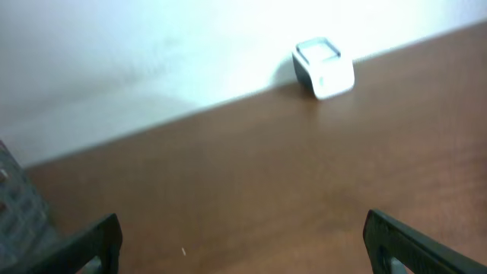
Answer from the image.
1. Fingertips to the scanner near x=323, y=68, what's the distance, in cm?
Something like 44.5 cm.
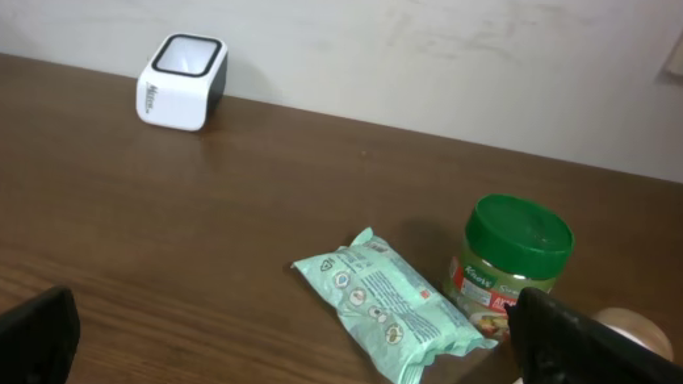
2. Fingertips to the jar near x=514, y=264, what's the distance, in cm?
Something like 23.3 cm.
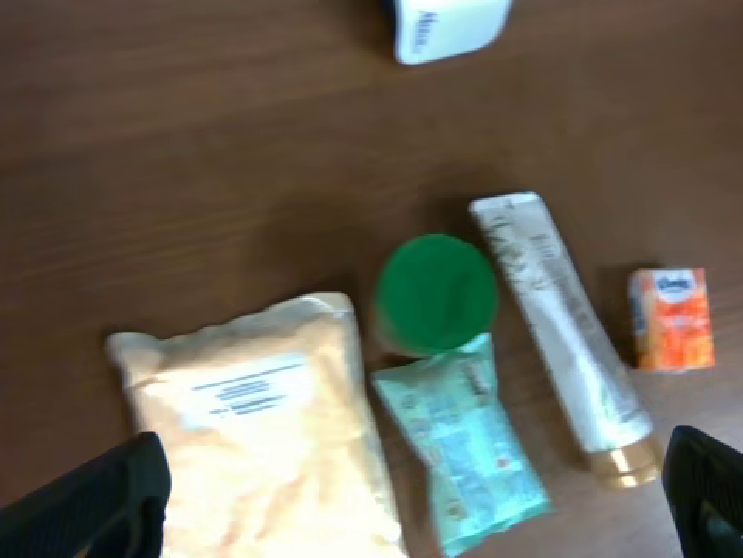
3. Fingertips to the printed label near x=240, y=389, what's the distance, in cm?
Something like 24.0 cm.
